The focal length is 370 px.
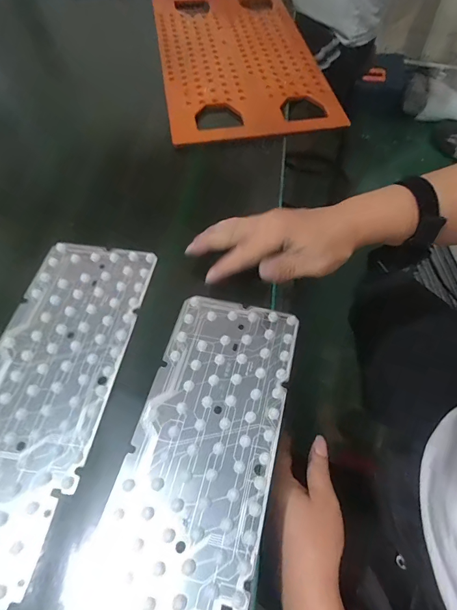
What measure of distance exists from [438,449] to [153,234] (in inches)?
20.11

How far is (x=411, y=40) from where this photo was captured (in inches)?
50.15

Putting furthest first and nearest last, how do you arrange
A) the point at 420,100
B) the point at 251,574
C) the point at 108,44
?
the point at 420,100 → the point at 108,44 → the point at 251,574

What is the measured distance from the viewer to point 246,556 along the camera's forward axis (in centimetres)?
25.2

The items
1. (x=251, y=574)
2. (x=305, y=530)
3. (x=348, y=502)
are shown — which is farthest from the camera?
(x=348, y=502)

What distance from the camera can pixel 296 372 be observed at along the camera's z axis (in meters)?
1.097

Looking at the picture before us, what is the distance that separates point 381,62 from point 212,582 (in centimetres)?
170.8

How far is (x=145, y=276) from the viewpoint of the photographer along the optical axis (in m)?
0.379

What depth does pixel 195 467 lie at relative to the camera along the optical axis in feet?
0.933

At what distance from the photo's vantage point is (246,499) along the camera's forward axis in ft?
0.885

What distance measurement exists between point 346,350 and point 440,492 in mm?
821

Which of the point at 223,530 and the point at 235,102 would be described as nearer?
the point at 223,530

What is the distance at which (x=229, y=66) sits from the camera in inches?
22.14

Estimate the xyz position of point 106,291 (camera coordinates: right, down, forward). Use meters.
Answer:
(-0.115, -0.013, 0.373)

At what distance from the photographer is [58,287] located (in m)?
0.378

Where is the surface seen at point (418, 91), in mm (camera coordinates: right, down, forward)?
(784, -871, 1388)

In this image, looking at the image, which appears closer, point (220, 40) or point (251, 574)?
point (251, 574)

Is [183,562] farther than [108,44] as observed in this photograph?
No

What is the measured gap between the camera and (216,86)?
0.533 meters

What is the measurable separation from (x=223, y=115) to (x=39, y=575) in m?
0.518

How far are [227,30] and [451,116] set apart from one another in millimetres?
1259

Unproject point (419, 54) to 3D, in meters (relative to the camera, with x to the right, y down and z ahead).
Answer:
(0.751, -0.976, 1.322)

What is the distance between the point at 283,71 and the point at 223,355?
1.539 feet
